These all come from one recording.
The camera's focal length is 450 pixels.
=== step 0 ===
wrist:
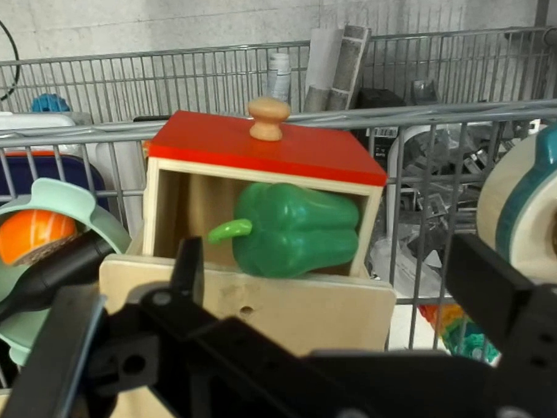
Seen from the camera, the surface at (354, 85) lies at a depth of eighty centimetres.
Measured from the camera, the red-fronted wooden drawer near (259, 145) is twenty-three centimetres away.
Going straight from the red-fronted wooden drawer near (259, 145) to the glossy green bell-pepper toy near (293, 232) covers five centimetres.
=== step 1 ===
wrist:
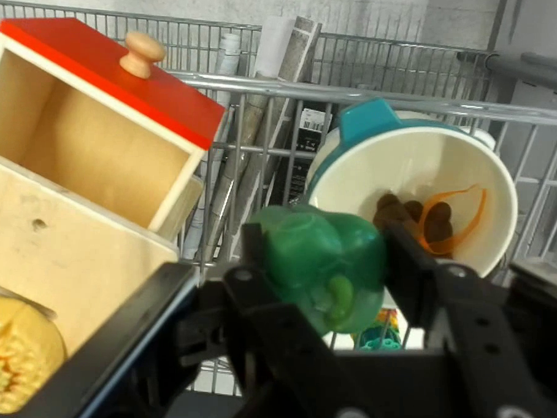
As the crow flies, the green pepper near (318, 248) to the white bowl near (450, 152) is twenty centimetres.
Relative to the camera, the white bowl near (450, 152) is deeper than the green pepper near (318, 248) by sixteen centimetres.
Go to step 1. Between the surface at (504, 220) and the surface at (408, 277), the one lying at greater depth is the surface at (504, 220).
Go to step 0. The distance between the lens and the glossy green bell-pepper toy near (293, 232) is nineteen centimetres.
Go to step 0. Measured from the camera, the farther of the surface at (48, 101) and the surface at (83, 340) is the surface at (48, 101).
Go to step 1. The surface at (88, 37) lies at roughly twenty-five centimetres from the camera.
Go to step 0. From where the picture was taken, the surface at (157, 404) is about twenty-five centimetres away.
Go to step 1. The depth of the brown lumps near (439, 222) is thirty-one centimetres.
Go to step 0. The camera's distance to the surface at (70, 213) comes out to twenty-six centimetres.
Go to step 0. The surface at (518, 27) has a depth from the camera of eighty-six centimetres.
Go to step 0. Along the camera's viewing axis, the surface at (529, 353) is nine centimetres out.
